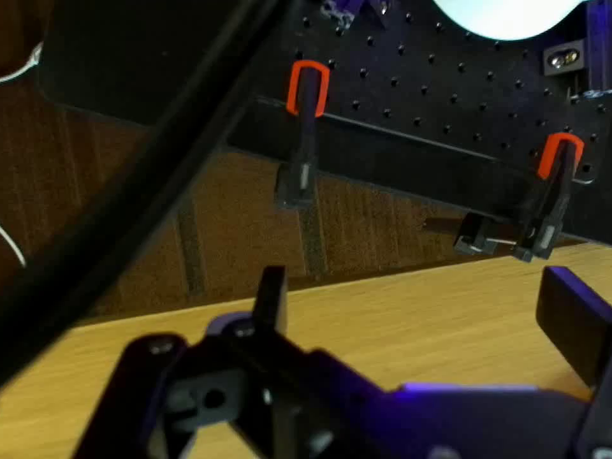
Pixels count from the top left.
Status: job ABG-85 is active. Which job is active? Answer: The active job is ABG-85.
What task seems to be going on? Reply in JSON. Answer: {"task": "unclear; the gripper is over a work area with a perforated black board and clamps"}
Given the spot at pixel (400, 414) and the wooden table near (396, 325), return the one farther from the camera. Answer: wooden table near (396, 325)
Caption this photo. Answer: Robot workspace with clamped black board
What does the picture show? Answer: A dark gripper is seen above a light wooden surface, near a perforated black board with two black clamps that have orange parts.
